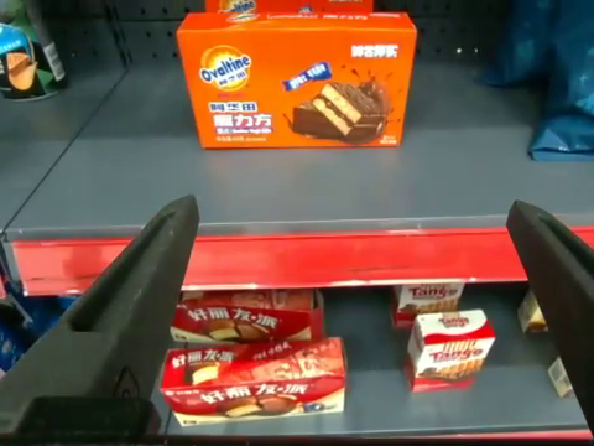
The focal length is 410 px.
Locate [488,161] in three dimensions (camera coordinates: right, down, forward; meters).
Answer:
(0.174, -0.056, 0.354)

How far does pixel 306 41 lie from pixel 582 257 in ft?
0.937

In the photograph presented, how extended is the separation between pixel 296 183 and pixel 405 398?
453mm

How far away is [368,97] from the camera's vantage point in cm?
35.5

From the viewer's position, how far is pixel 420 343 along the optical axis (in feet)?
1.860

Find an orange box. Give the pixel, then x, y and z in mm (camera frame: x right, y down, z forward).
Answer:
(295, 77), at (-1, -124, 345)

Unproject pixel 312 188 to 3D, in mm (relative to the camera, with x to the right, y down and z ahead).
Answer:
(14, -28, 339)

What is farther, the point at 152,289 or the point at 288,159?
the point at 288,159

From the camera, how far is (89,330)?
0.080 meters

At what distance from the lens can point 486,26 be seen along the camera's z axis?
0.497m

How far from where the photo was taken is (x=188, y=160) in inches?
14.77

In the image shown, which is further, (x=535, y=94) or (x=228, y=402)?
(x=228, y=402)

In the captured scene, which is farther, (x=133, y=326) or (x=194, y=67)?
(x=194, y=67)

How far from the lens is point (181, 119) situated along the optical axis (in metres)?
0.428

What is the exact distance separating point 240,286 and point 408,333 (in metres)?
0.481

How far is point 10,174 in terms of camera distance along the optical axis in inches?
14.38

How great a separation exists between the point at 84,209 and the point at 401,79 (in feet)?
0.917

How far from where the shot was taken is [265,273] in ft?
1.002
